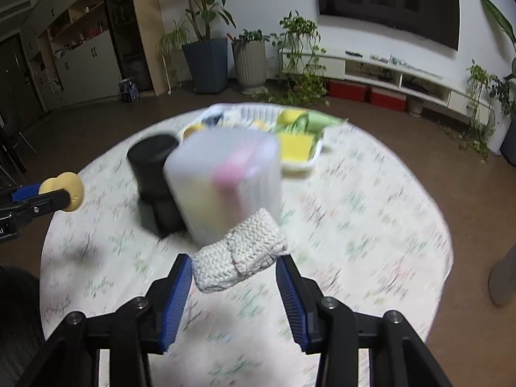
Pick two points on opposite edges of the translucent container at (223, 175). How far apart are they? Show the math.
Physical span ≈ 11.3 cm
Edges: (174, 197), (280, 163)
Apparent span = √((280 − 174)² + (197 − 163)²) = 111 px
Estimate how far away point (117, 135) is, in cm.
173.3
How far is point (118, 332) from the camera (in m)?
0.060
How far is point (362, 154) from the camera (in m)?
0.382
